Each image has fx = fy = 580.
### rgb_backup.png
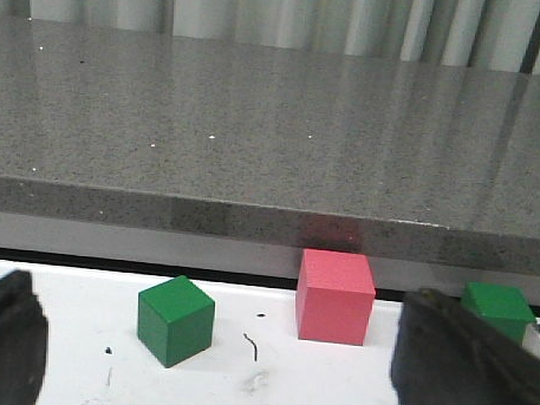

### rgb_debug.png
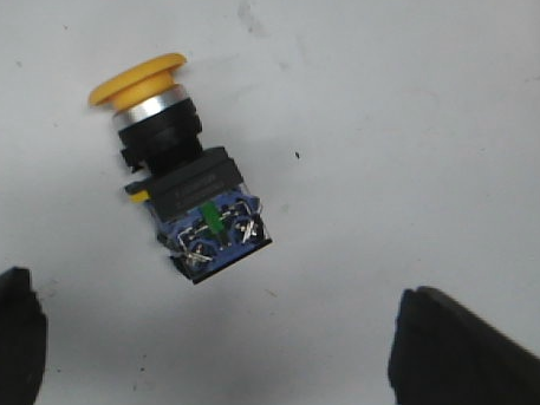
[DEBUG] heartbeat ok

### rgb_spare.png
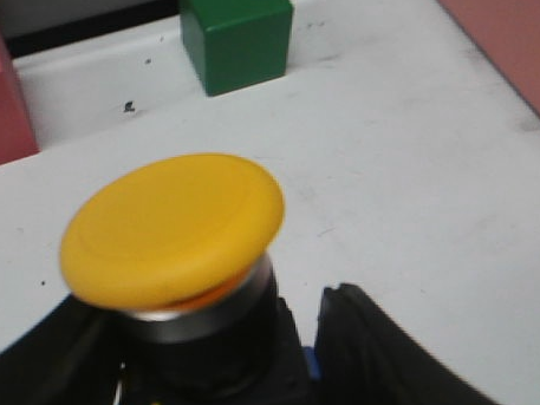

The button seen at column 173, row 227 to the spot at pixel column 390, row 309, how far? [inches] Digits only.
7.4
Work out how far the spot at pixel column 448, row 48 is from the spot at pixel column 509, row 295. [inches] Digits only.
6.1
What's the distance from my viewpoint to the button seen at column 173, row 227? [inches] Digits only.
3.8
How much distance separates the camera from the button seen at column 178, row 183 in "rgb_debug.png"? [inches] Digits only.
7.7
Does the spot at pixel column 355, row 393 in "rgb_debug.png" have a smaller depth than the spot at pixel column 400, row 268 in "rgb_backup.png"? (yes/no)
Yes.
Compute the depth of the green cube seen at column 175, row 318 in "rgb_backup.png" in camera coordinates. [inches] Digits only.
18.3
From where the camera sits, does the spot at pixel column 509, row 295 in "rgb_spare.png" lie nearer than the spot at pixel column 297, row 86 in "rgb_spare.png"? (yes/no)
Yes.
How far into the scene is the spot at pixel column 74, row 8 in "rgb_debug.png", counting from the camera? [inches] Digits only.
8.4
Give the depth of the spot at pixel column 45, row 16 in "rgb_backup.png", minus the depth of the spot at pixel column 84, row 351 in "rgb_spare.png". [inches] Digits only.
39.6
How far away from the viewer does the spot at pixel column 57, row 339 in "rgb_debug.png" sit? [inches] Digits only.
8.3
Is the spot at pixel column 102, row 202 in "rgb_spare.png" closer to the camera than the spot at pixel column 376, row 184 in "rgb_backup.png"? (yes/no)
Yes.
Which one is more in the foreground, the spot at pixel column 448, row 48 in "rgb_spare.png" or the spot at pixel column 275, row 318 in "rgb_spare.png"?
spot at pixel column 275, row 318 in "rgb_spare.png"
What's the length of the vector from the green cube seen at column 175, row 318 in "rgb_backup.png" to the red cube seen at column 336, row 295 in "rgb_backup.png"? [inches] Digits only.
5.6
